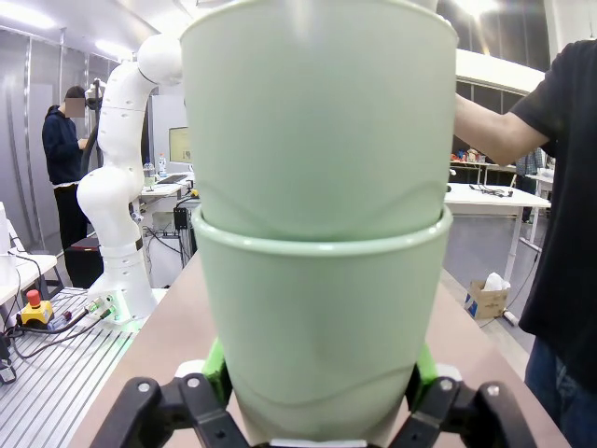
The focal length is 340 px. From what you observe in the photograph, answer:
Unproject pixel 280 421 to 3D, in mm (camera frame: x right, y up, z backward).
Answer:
(-6, -58, -95)

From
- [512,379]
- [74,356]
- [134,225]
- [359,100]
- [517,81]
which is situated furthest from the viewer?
[517,81]

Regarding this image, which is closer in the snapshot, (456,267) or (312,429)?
(312,429)

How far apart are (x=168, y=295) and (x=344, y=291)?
66.7cm

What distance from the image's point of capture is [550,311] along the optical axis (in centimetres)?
47.6

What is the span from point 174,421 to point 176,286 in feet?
2.156

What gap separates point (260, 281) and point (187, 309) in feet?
1.936

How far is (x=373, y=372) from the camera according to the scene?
0.086 m

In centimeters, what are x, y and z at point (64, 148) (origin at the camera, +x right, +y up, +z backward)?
(-171.0, 66.5, -197.0)

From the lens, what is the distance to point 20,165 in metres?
2.573

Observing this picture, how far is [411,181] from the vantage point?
69 millimetres

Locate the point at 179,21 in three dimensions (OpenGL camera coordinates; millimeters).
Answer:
(-1376, 2526, -3135)

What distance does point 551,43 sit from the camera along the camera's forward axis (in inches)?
153.51

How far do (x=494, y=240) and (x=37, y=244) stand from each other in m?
5.492

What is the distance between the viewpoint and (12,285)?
28.02 inches

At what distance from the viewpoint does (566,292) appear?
43.5 centimetres

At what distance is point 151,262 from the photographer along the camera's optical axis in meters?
2.538

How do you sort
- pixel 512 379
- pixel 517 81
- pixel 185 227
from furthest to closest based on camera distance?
pixel 517 81 → pixel 185 227 → pixel 512 379

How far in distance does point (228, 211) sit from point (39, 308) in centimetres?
96.8

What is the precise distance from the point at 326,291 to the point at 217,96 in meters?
0.048

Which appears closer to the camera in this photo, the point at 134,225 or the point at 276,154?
the point at 276,154

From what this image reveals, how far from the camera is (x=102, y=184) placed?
2.116 ft

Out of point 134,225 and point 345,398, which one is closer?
point 345,398
